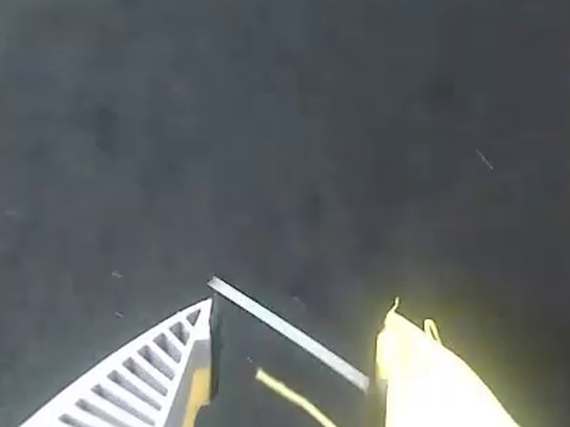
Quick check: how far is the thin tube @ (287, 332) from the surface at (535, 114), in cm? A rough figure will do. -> About 11 cm
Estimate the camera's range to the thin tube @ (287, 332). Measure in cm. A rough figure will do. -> About 21 cm
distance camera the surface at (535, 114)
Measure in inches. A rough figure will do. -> About 8 in
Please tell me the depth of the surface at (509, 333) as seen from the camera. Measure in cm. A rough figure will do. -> About 19 cm
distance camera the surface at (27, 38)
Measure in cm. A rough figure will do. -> About 26 cm
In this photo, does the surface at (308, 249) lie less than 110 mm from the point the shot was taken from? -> No
